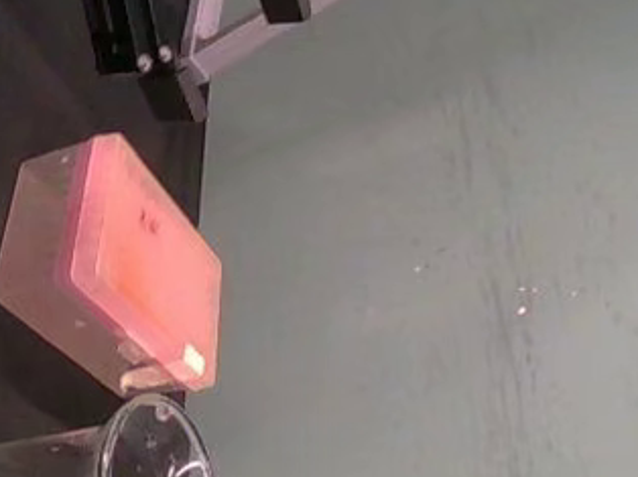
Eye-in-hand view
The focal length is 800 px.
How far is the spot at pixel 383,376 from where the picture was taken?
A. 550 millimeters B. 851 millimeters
B. 851 millimeters
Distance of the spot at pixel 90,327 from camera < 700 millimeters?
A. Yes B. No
A. Yes
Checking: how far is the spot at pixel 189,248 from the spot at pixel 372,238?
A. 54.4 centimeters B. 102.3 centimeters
A. 54.4 centimeters
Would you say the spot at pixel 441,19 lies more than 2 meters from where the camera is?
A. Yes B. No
B. No
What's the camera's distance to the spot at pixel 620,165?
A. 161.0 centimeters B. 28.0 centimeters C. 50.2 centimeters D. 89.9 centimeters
D. 89.9 centimeters
